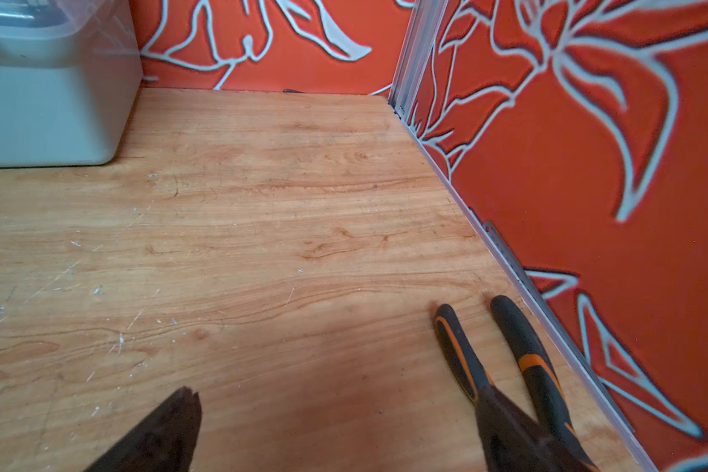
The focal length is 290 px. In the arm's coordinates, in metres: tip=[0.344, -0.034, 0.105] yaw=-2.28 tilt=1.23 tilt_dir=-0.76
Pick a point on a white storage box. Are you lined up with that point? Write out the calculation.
White storage box: pixel (38, 68)
Where the gripper would land if lowered straight down: (312, 454)
Error right in the image ≈ -0.211 m
Error up in the image ≈ 0.185 m
Image right, in the arm's axes = (cos(yaw), sin(yaw)) = (cos(-2.28), sin(-2.28)) = (-0.651, -0.759)
Image up, in the arm's axes = (-sin(yaw), cos(yaw)) = (0.759, -0.651)
Move = error right × image right + error up × image up = -0.211 × (-0.651, -0.759) + 0.185 × (0.759, -0.651) = (0.278, 0.040) m
New position = tip + move = (0.344, -0.034) + (0.278, 0.040) = (0.622, 0.006) m
Length of the move = √(0.278² + 0.040²) = 0.281 m
Lined up (within 0.02 m)? 0.281 ≥ 0.02, so no
